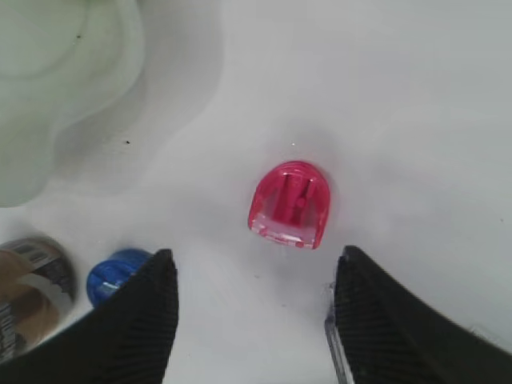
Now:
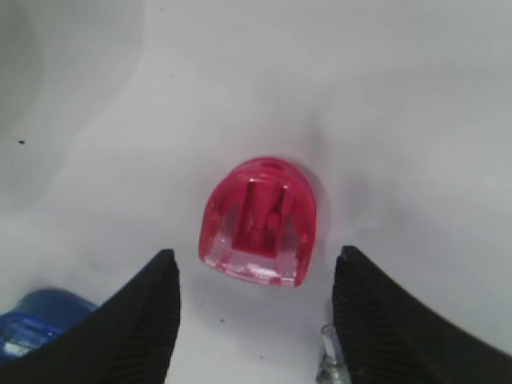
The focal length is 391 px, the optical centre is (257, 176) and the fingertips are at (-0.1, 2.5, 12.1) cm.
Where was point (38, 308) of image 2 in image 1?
[126, 258]
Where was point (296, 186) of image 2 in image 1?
[318, 180]
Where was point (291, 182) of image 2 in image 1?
[315, 176]
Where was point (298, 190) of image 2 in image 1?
[319, 182]
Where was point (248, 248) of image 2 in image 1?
[282, 221]
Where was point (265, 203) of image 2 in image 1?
[296, 190]
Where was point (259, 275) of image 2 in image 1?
[288, 240]
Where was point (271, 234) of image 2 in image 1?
[298, 211]
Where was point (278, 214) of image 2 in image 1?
[304, 197]
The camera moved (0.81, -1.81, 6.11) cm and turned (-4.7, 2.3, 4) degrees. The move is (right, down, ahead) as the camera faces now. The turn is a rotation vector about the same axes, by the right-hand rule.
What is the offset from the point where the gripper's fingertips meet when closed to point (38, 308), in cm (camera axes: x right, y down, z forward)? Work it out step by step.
In image 1: (126, 258)
Lens distortion: small
With the camera's turn undone = (126, 258) rotated by (4.7, -2.3, -4) degrees = (115, 235)
Shift in x = 115 - 38 = 77 px
Pixels from centre = 115 - 257 = -142 px
Depth = (focal length × move right - pixels from centre × move ahead) / shift = (391 × 0.81 - (-142) × 6.11) / 77 = (316.71 - (-867.62)) / 77 = 1184.33 / 77 = 15.4 cm
Right of the camera = (x - centre x) × depth / focal length = (38 - 257) × 15.4 / 391 = -8.6 cm
Down from the camera = (y - centre y) × depth / focal length = (308 - 176) × 15.4 / 391 = 5.2 cm
From the fingertips = (right, down, depth) - fingertips = (-8.6, 5.2, 15.4) - (-0.1, 2.5, 12.1) = (-8.5, 2.7, 3.3) cm
Is that point where the fingertips would close? no
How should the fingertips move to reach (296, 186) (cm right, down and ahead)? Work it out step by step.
In image 1: (318, 180)
Lens distortion: small
With the camera's turn undone = (318, 180) rotated by (4.7, -2.3, -4) degrees = (301, 144)
Shift in y = 144 - 186 = -42 px
Pixels from centre = 144 - 176 = -32 px
Depth = (focal length × move down - pixels from centre × move ahead) / shift = (391 × (-1.81) - (-32) × 6.11) / (-42) = (-707.71 - (-195.52)) / (-42) = -512.19 / (-42) = 12.2 cm
Right of the camera = (x - centre x) × depth / focal length = (296 - 257) × 12.2 / 391 = 1.2 cm
Down from the camera = (y - centre y) × depth / focal length = (186 - 176) × 12.2 / 391 = 0.3 cm
From the fingertips = (right, down, depth) - fingertips = (1.2, 0.3, 12.2) - (-0.1, 2.5, 12.1) = (1.3, -2.2, 0.1) cm
Is that point where the fingertips would close? no
